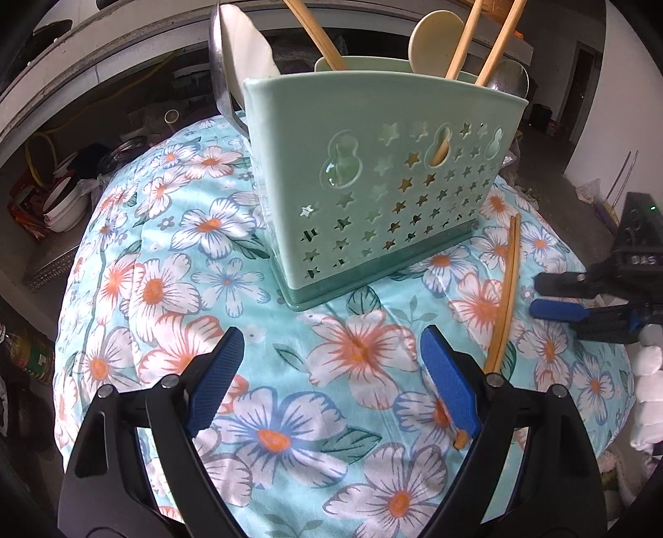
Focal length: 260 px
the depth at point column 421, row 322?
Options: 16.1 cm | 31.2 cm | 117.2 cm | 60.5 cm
16.1 cm
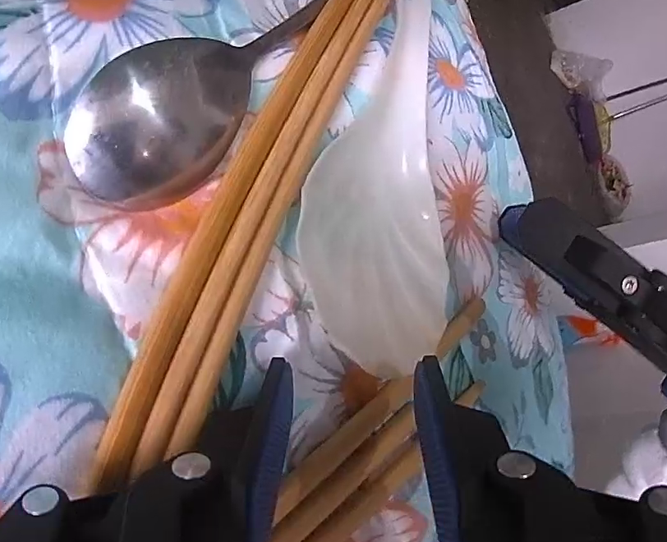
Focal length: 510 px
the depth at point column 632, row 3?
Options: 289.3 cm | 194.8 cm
194.8 cm
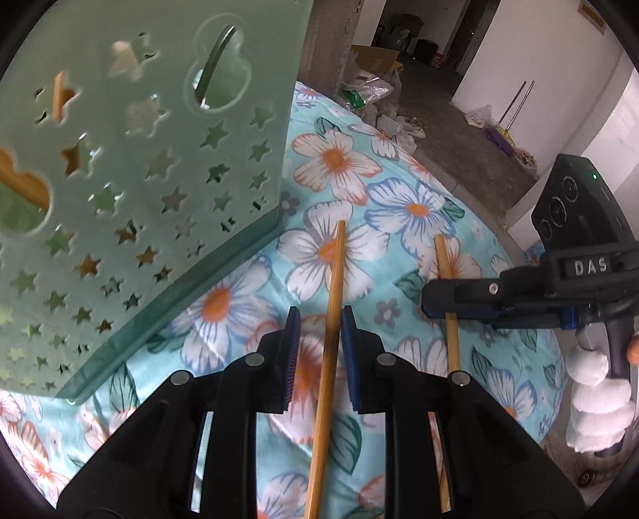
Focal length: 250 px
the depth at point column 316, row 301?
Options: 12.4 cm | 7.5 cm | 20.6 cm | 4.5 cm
12.4 cm
